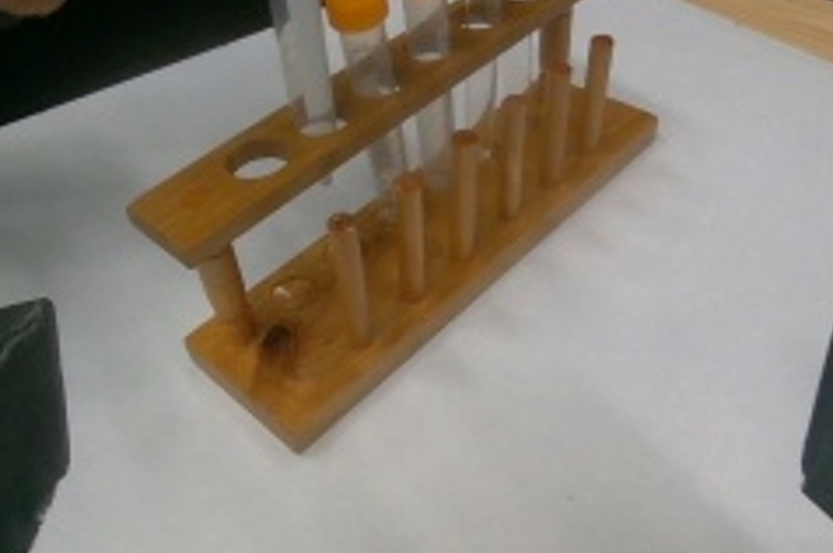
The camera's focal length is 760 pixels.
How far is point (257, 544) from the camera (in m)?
0.252
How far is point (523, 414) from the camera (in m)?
0.275
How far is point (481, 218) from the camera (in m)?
0.329
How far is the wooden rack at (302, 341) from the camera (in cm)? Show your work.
Actual span ≈ 20.8 cm
Edge pixels: (189, 345), (608, 65)
Span in the image = √((608 - 189)² + (345 - 65)²) = 504 px
Depth = focal length × actual span / span in the image = 760 × 20.8 / 504 = 31.4 cm
